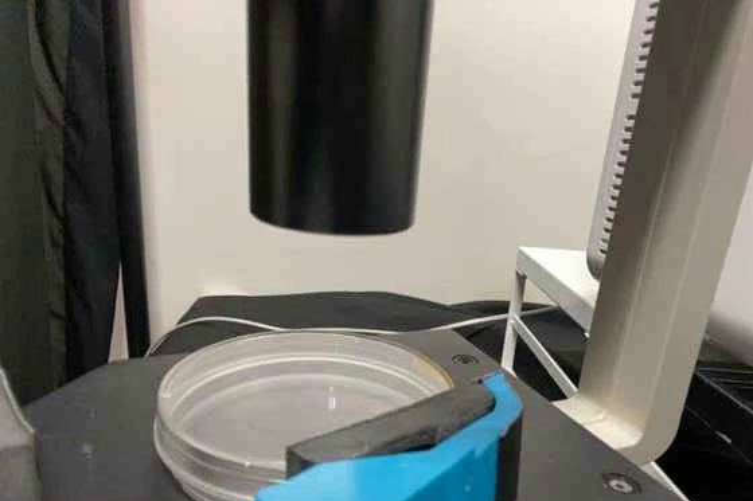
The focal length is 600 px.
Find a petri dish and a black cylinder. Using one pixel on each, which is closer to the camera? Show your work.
Petri dish: pixel (246, 396), depth ≈ 19.2 cm
Black cylinder: pixel (336, 66), depth ≈ 12.8 cm
Comparison: 12.8 < 19.2
Answer: black cylinder
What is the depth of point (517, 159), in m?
0.86
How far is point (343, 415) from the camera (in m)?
0.19
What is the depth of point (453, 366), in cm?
25.5
